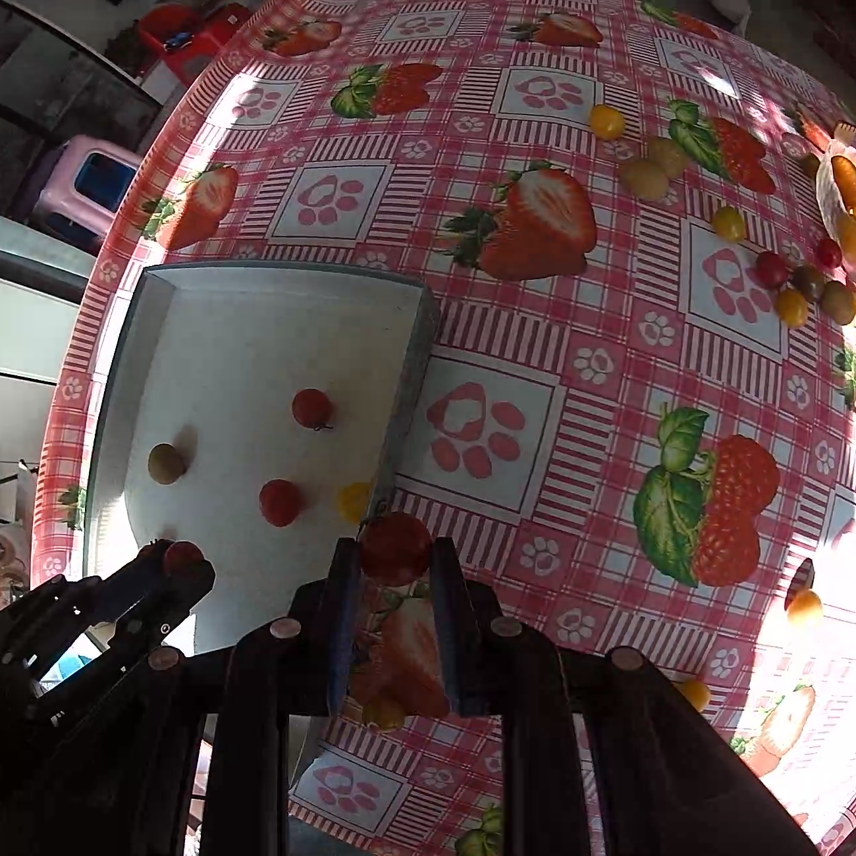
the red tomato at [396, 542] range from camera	4 inches.
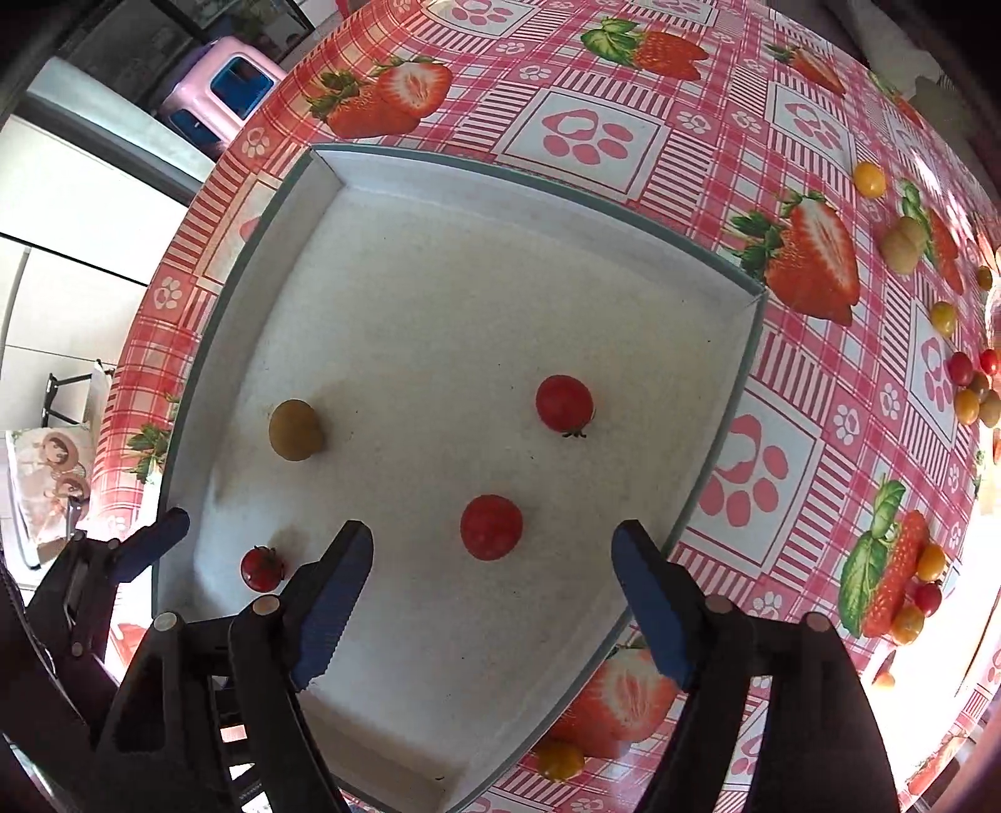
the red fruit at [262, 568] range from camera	6 inches.
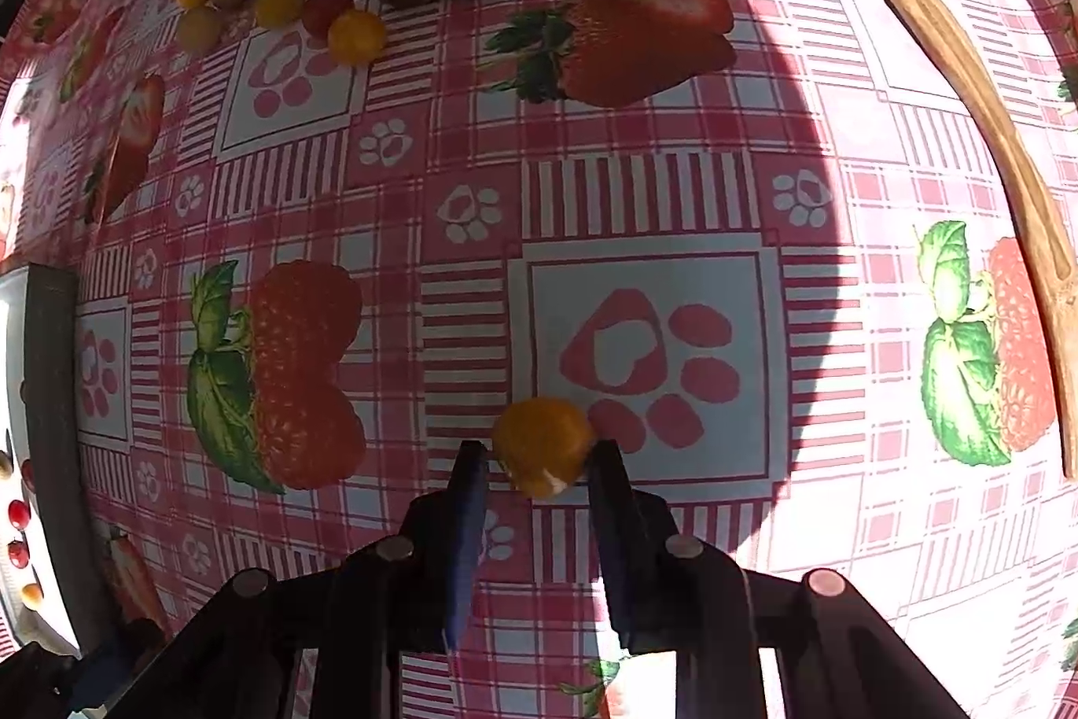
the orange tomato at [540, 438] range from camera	4 inches.
